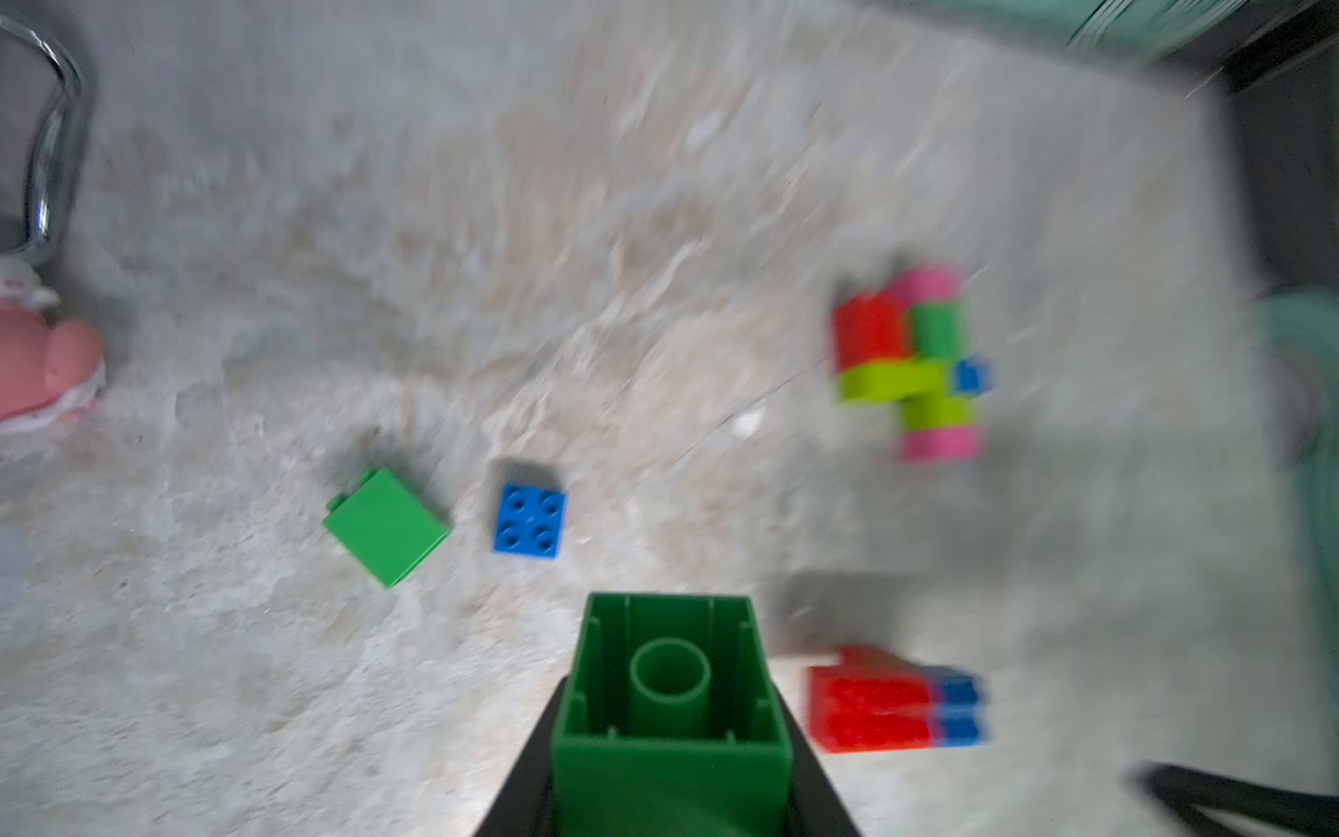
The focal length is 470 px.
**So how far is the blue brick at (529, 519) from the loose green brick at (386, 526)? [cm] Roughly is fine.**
approximately 6 centimeters

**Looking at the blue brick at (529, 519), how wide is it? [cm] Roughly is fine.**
approximately 3 centimeters

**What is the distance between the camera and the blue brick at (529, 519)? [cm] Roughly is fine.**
approximately 23 centimeters

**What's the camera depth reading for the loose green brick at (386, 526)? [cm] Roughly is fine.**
approximately 21 centimeters

